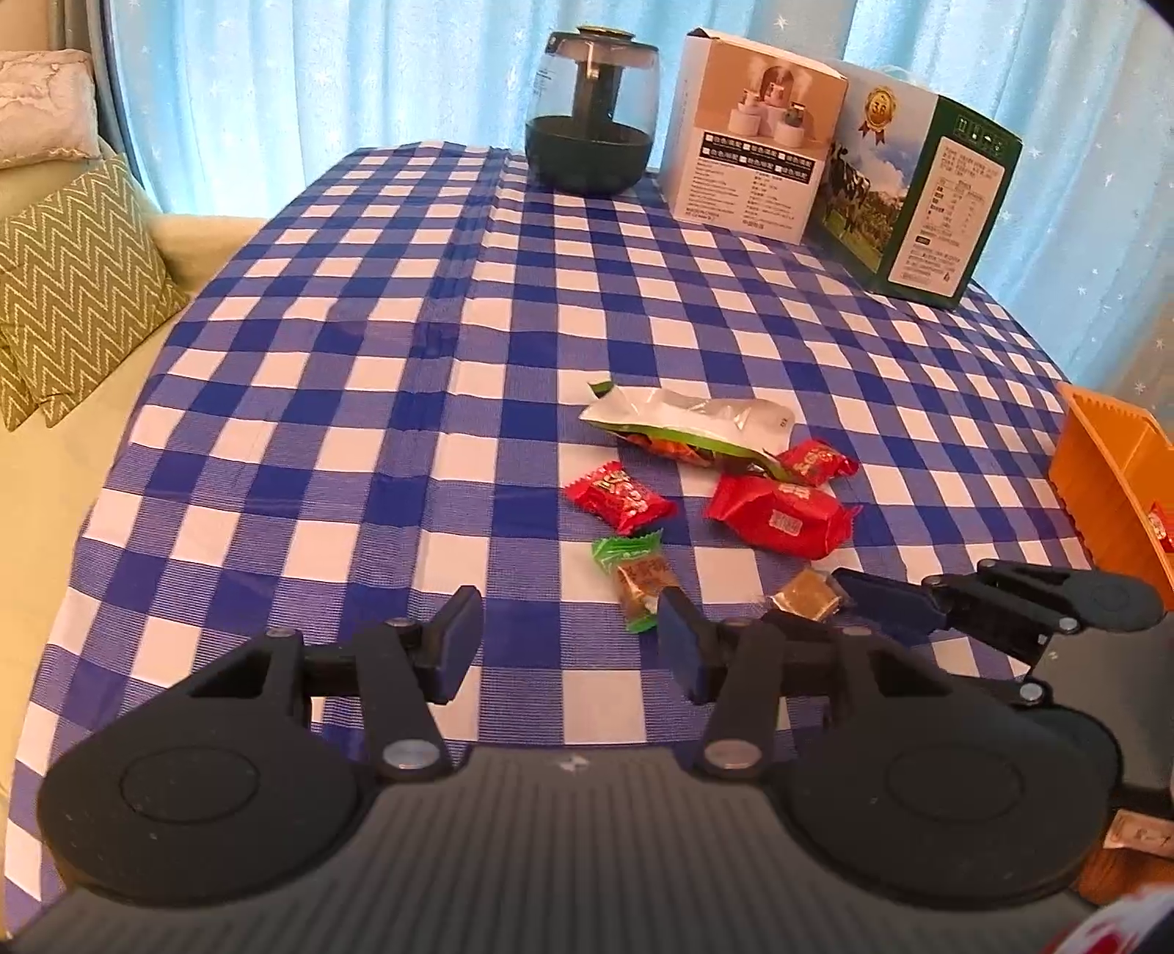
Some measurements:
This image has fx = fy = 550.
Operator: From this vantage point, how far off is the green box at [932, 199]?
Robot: 0.358 metres or so.
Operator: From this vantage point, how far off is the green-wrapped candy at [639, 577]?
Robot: 0.196 metres or so.
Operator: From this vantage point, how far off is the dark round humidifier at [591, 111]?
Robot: 0.441 metres or so.
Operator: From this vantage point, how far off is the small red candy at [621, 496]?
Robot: 0.218 metres or so.
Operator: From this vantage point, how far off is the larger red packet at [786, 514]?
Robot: 0.213 metres or so.
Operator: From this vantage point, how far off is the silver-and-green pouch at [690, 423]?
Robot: 0.247 metres or so.
